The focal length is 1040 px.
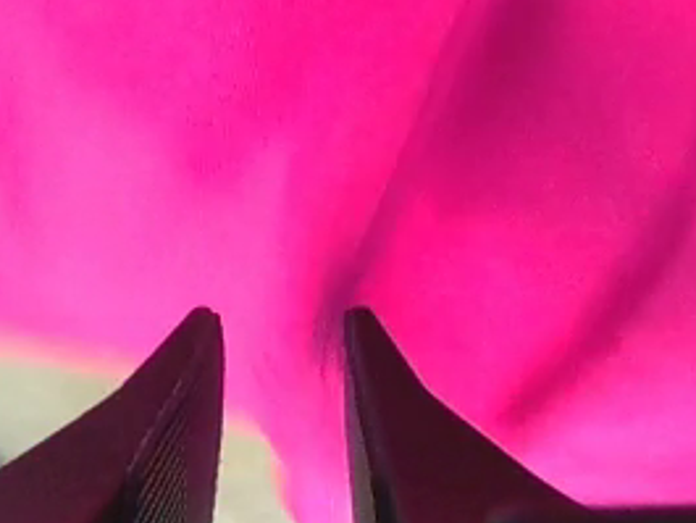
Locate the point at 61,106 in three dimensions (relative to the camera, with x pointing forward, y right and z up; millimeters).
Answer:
(171, -48, 26)

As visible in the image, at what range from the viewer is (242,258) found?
0.181 m

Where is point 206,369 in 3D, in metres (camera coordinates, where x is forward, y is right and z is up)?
(0.134, -0.018, -0.014)

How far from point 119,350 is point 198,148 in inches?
2.53

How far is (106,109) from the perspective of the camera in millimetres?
168

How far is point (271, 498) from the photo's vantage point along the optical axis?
27.7cm

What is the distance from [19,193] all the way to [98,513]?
123 mm

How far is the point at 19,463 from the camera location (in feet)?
0.304

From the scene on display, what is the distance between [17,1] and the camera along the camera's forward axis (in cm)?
15.9

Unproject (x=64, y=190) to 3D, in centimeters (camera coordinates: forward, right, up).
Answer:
(18.5, -5.1, 1.3)

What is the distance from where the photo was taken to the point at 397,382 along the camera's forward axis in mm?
115

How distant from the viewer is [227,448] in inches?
10.35

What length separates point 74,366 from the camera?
0.838ft

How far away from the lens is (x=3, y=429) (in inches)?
11.91
